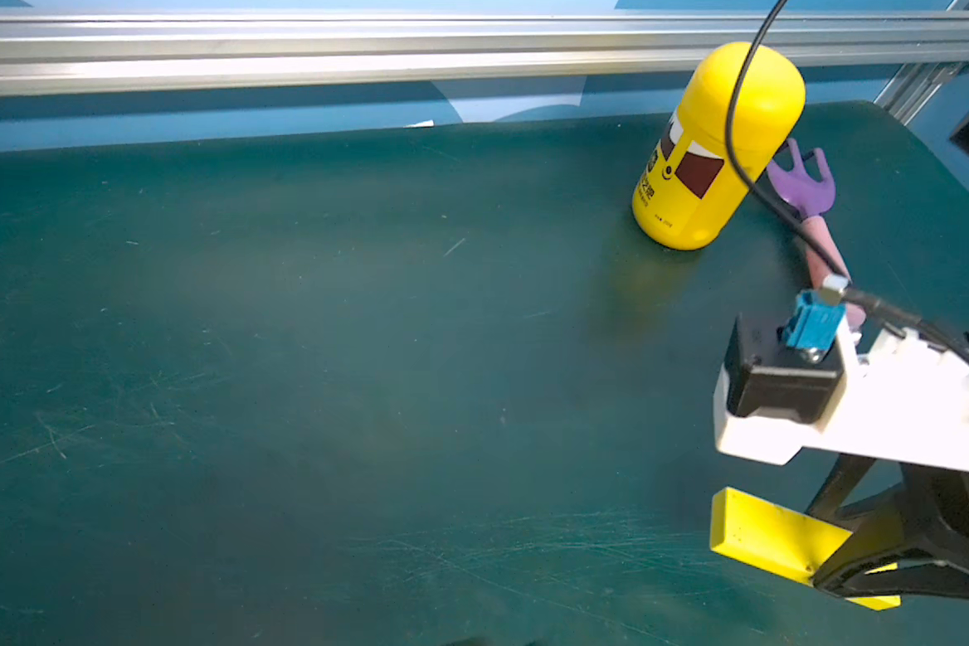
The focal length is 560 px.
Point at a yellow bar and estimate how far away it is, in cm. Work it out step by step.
Position in the image: (763, 535)
Edges: (762, 569), (784, 507)
Span in pixels = sqrt((784 - 762)^2 + (569 - 507)^2) = 66 px
Actual span: about 3.0 cm
Distance from the camera = focal length * actual span / span in pixels = 560 * 3.0 / 66 = 25.5 cm
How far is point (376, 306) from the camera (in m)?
0.349
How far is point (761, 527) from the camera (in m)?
0.258
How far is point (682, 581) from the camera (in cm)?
29.5
